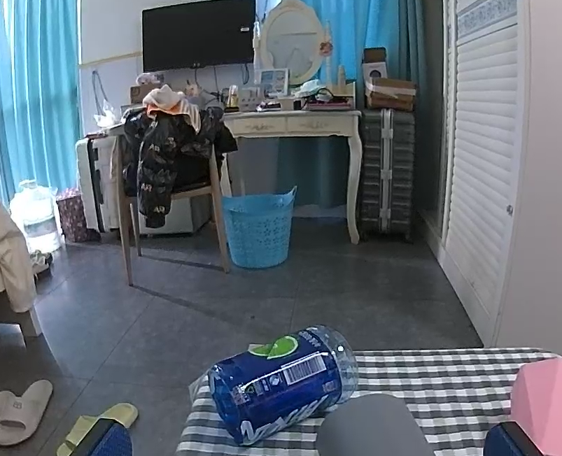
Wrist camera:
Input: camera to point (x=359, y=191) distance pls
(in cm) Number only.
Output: 227.9
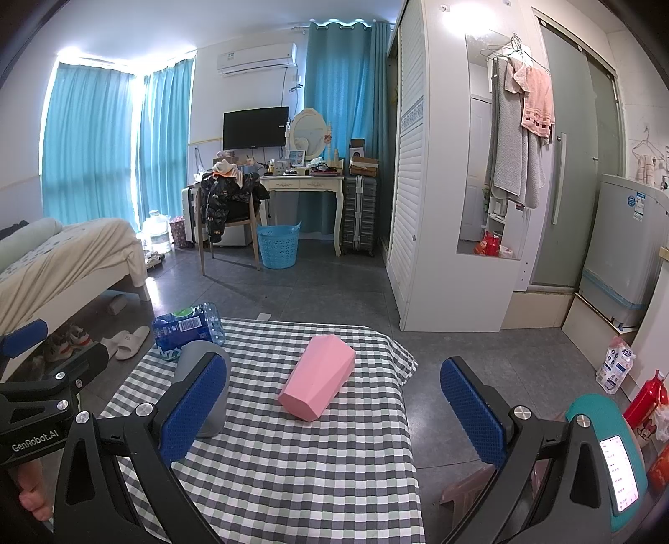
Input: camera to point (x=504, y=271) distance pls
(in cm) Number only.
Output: 110.1
